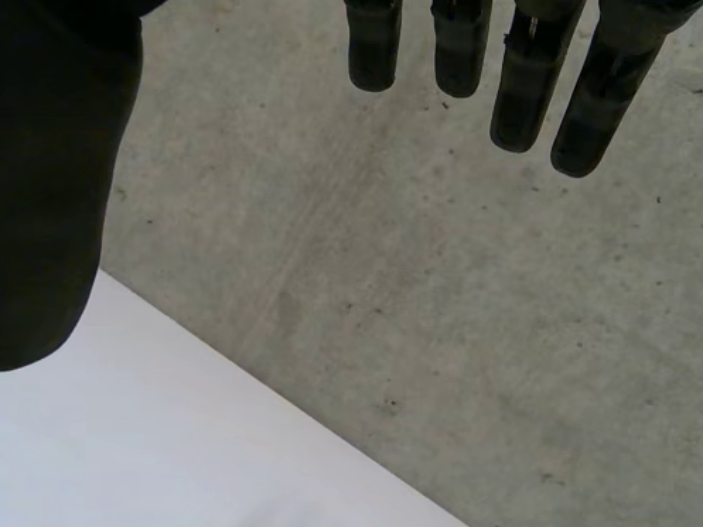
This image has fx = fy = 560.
**Question:** Which has more distance from the camera: the spot at (321,181) or the spot at (105,359)? Tell me briefly.
**Answer:** The spot at (321,181), it's more distant.

**Question:** Please give distance of the spot at (242,252) from the spot at (105,359). Use metres. Tell me briefly.
**Answer:** It's about 0.229 m.

**Question:** The spot at (466,492) or the spot at (116,396), which one's closer? Tell me briefly.
**Answer:** Looks like the spot at (116,396).

**Question:** Of the spot at (242,252) and the spot at (130,459), which one is farther from the camera? Tell me briefly.
**Answer:** I'd go with the spot at (242,252).

